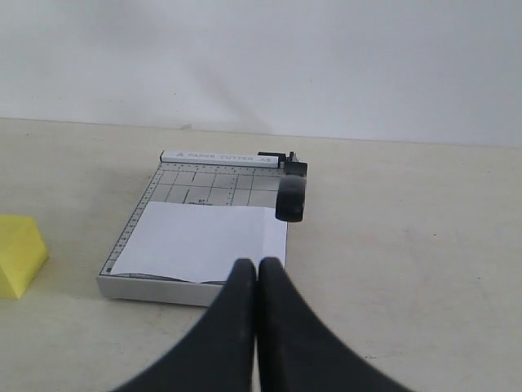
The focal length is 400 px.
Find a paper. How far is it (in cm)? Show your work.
Position in the image: (191, 242)
Endpoints: (129, 239), (285, 247)
Size in pixels = sqrt((285 - 129)^2 + (247 - 239)^2) = 156 px
Actual size ≈ 17.1 cm
Distance from the camera = focal length * actual size / size in pixels = 400 * 17.1 / 156 = 43.8 cm
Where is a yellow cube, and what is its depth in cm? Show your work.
Position in the image: (24, 253)
Endpoints: (24, 216), (24, 291)
Size in pixels = 291 - 216 = 75 px
Actual size ≈ 7.9 cm
Distance from the camera = focal length * actual size / size in pixels = 400 * 7.9 / 75 = 42.1 cm
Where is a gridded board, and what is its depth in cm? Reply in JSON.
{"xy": [176, 183], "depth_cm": 52.8}
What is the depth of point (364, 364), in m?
0.07
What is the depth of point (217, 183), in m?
0.53
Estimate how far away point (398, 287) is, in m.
0.43
